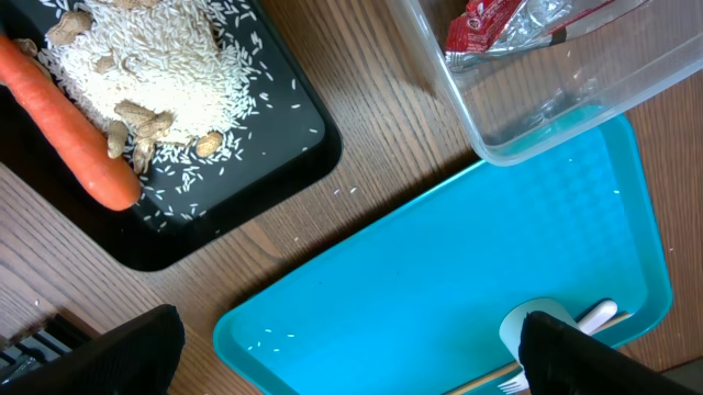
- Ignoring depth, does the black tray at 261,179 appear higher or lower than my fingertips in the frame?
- In the frame, the black tray at 261,179 appears higher than the fingertips.
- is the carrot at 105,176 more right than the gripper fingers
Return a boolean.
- False
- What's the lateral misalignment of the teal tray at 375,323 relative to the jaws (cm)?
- The lateral move that lines the hand up with the teal tray at 375,323 is 2.3 centimeters right.
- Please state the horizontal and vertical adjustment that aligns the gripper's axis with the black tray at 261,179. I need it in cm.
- To center the black tray at 261,179 on the tool axis, the gripper moves 7.1 centimeters left and 3.8 centimeters down.
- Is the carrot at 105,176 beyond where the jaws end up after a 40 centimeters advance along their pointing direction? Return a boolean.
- False
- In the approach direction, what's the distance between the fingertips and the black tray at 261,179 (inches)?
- In the pointing direction, the distance still to close between the jaws and the black tray at 261,179 is 7.4 inches.
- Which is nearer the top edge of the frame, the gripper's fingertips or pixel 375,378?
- The gripper's fingertips are nearer the top of the frame than pixel 375,378.
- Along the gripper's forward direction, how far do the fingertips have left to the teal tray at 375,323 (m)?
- The approach depth from the fingertips to the teal tray at 375,323 is about 0.201 meters.
